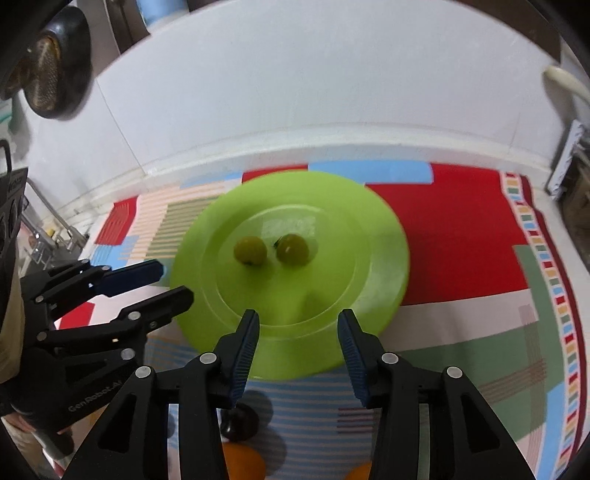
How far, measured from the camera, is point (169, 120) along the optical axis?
22.7 centimetres

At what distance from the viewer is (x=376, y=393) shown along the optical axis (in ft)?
0.210

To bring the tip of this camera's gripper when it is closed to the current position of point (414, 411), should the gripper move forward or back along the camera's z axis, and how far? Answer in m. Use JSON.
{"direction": "back", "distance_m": 0.081}

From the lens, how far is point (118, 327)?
83mm

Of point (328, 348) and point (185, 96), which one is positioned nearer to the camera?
point (328, 348)

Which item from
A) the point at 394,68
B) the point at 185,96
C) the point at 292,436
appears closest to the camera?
the point at 292,436

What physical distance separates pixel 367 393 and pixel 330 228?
162 mm

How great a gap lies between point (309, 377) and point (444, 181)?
0.257 metres

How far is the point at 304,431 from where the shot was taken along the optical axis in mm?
121

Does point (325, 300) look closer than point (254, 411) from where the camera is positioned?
No

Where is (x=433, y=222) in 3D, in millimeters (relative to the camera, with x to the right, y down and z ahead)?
(138, -32, 203)

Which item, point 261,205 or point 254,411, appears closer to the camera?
point 254,411

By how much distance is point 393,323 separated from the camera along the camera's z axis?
0.516 feet

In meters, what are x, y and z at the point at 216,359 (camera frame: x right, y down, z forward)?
(-0.031, 0.039, 0.074)

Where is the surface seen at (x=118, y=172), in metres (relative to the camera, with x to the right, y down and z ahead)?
(-0.320, -0.145, 0.292)

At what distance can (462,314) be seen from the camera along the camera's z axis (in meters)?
0.148

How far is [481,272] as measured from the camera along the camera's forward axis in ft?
0.536

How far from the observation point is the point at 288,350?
14.7 cm

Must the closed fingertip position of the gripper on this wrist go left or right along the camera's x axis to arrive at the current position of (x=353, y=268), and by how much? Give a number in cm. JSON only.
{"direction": "right", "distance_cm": 4.4}

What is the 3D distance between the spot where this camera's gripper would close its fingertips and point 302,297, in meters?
0.049

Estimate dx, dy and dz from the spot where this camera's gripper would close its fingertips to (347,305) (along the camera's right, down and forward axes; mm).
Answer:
(36, 2, 33)

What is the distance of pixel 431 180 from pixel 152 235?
0.367 metres

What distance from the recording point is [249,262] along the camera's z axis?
198mm

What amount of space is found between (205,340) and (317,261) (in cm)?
11.3

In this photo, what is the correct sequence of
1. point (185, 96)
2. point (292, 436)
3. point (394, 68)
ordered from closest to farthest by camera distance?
1. point (292, 436)
2. point (394, 68)
3. point (185, 96)

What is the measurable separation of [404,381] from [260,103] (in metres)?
0.278

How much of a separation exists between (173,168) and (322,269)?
0.872ft
